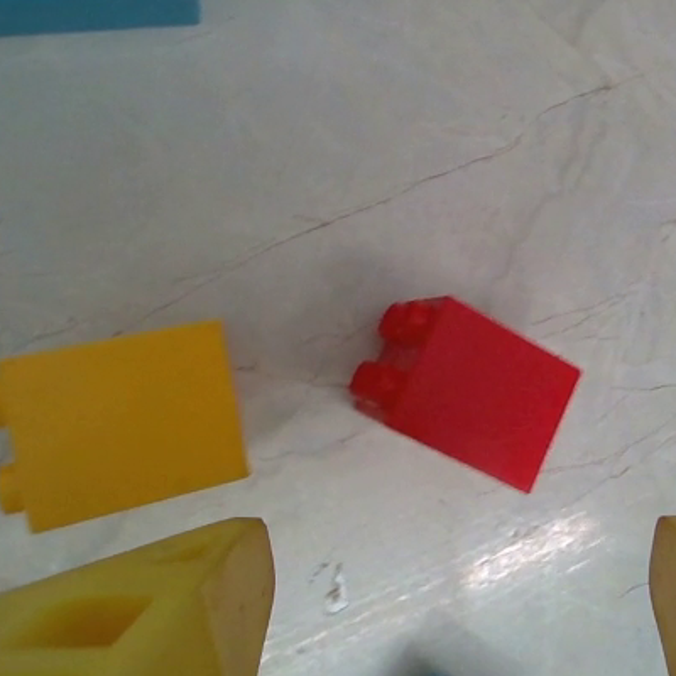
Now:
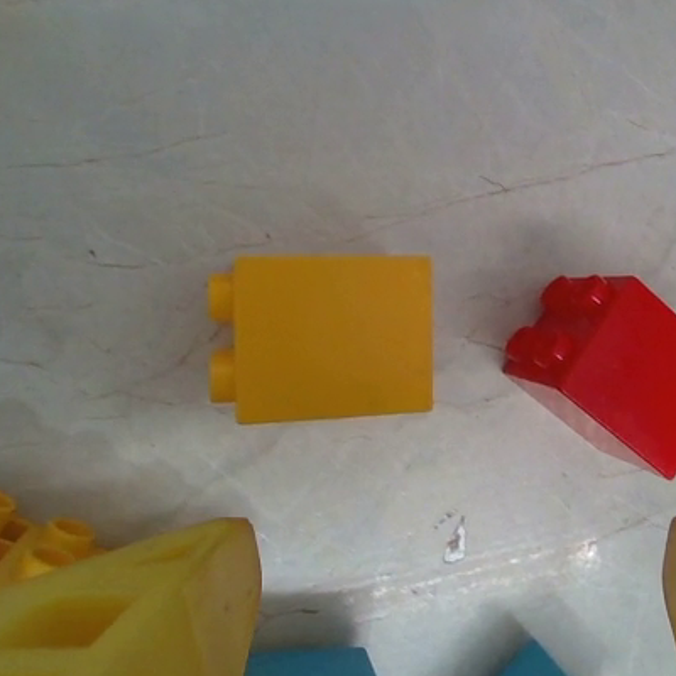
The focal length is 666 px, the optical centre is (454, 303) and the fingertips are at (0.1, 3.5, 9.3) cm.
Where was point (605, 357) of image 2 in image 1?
[434, 384]
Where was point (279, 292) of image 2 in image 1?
[51, 388]
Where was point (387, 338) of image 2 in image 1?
[183, 412]
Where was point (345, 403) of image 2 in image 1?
[148, 487]
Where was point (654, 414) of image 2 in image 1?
[496, 432]
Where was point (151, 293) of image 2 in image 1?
out of view
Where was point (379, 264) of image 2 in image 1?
[161, 338]
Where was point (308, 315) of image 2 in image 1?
[89, 405]
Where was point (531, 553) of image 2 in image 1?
[420, 586]
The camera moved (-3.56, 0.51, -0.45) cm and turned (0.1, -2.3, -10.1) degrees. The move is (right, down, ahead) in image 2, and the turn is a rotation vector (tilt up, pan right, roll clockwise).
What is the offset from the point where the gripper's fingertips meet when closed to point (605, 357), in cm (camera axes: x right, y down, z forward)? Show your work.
Same point in image 1: (434, 384)
Lens distortion: small
Without the rotation = (434, 384) rotated by (-0.1, 2.3, 10.1) degrees = (447, 383)
Shift in x = 447 − 605 = -158 px
Pixels from centre = 447 − 454 = -7 px
Depth = (focal length × move right − pixels from centre × move ahead) / shift = (666 × (-3.56) − (-7) × (-0.45)) / (-158) = (-2370.96 − 3.15) / (-158) = -2374.11 / (-158) = 15.0 cm
Right of the camera = (x − centre x) × depth / focal length = (605 − 454) × 15.0 / 666 = 3.4 cm
Down from the camera = (y − centre y) × depth / focal length = (357 − 303) × 15.0 / 666 = 1.2 cm
Offset = (right, down, depth) − fingertips = (3.4, 1.2, 15.0) − (0.1, 3.5, 9.3) = (3.3, -2.3, 5.7) cm
Would the fingertips close on that exact spot? no
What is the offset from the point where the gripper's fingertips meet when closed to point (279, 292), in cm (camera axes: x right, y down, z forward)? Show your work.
Same point in image 1: (51, 388)
Lens distortion: small
Without the rotation = (51, 388) rotated by (-0.1, 2.3, 10.1) degrees = (78, 319)
Shift in x = 78 − 279 = -201 px
Pixels from centre = 78 − 454 = -376 px
Depth = (focal length × move right − pixels from centre × move ahead) / shift = (666 × (-3.56) − (-376) × (-0.45)) / (-201) = (-2370.96 − 169.2) / (-201) = -2540.16 / (-201) = 12.6 cm
Right of the camera = (x − centre x) × depth / focal length = (279 − 454) × 12.6 / 666 = -3.3 cm
Down from the camera = (y − centre y) × depth / focal length = (292 − 303) × 12.6 / 666 = -0.2 cm
Offset = (right, down, depth) − fingertips = (-3.3, -0.2, 12.6) − (0.1, 3.5, 9.3) = (-3.4, -3.7, 3.3) cm
Would the fingertips close on that exact spot? no
